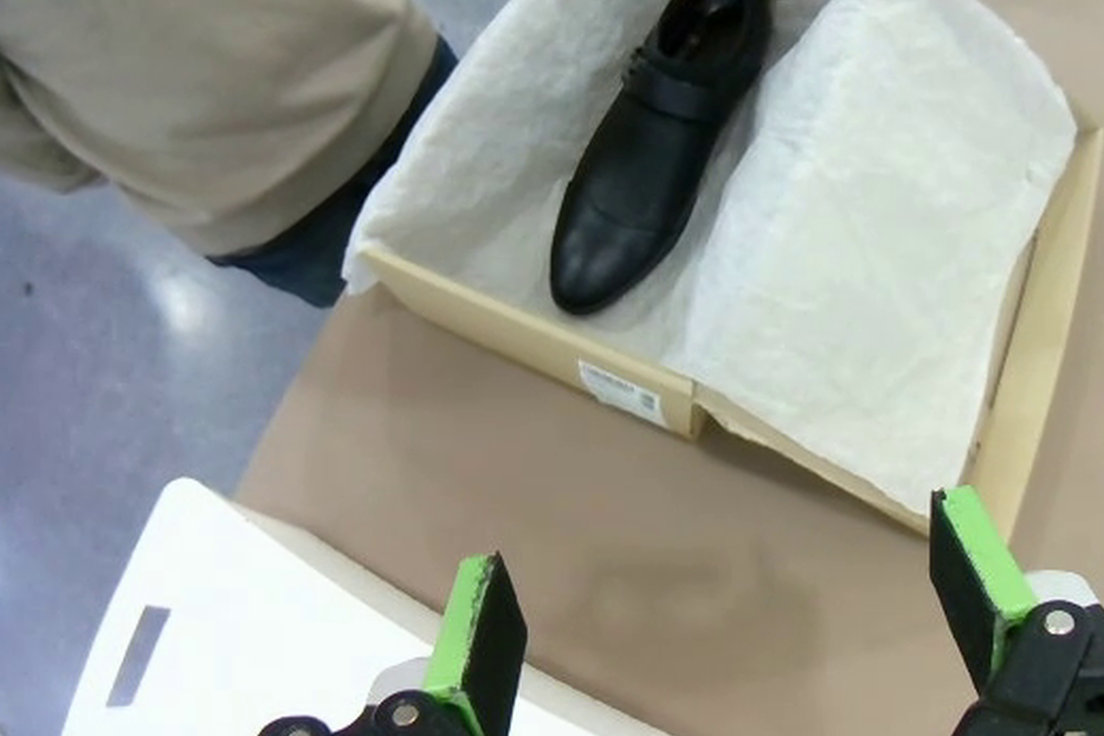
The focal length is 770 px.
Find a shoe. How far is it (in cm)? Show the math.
Location: (637, 184)
Endpoints: (607, 114), (707, 162)
Size in pixels = √((707 − 607)² + (162 − 114)²) = 111 px
Actual size ≈ 7.5 cm
Distance = focal length × actual size / size in pixels = 770 × 7.5 / 111 = 52.0 cm
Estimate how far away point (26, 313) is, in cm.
157.3
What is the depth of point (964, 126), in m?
0.49
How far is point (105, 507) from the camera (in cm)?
141.7
